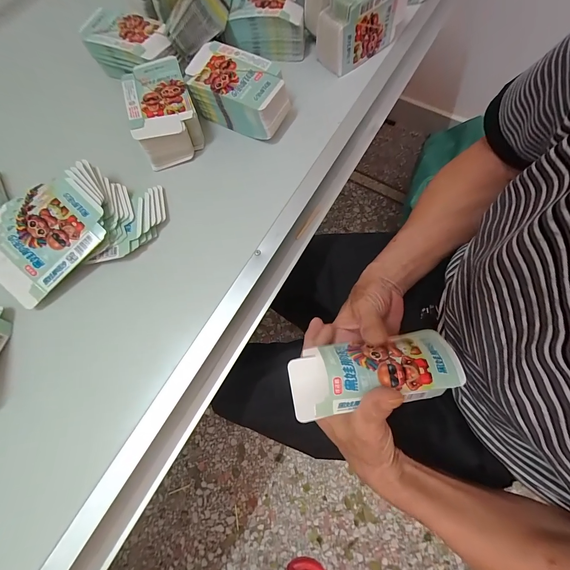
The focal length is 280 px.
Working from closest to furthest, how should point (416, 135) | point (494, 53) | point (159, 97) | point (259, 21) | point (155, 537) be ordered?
point (159, 97), point (259, 21), point (155, 537), point (494, 53), point (416, 135)

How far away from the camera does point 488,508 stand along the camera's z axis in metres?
0.247

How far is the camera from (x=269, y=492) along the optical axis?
33.76 inches

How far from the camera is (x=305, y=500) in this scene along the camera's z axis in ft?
2.790

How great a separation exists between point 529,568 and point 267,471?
79.3 cm

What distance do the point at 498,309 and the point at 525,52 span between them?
743mm

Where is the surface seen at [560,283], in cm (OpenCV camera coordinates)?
(19.3, -0.1, 19.4)

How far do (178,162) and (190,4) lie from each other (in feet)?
0.706

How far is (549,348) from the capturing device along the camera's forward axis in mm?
196

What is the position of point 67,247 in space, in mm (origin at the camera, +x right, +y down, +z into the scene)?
(-263, -45, 335)

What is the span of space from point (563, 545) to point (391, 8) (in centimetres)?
68.8

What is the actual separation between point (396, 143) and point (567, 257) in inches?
55.74

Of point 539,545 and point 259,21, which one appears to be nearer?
point 539,545

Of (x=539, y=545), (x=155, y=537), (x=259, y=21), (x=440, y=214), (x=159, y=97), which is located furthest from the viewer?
(x=155, y=537)

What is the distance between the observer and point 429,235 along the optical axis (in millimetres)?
343

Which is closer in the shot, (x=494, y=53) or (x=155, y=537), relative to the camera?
(x=155, y=537)

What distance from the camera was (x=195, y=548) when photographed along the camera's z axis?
0.819 m

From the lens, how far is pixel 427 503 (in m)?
0.247

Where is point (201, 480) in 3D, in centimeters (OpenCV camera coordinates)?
(-26.5, 61.8, 87.7)

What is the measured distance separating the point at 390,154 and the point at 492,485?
4.539ft

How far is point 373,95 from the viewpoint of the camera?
44.9 cm

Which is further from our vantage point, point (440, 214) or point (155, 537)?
point (155, 537)

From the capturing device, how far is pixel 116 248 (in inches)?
13.95
